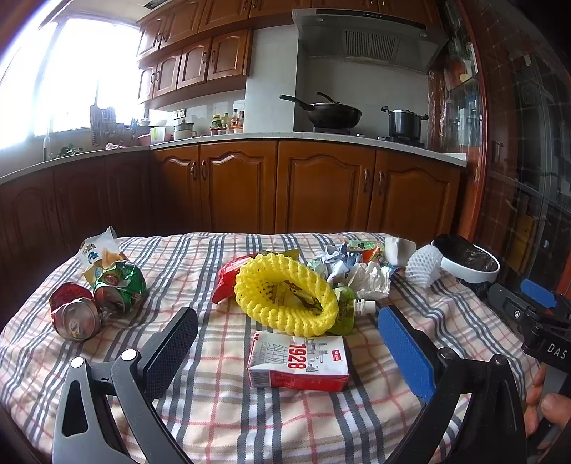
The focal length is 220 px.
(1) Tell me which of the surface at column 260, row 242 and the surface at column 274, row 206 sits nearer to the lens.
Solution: The surface at column 260, row 242 sits closer.
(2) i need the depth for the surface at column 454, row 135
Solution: Depth: 96.7 centimeters.
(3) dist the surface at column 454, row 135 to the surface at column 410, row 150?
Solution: Best guess: 54.4 centimeters.
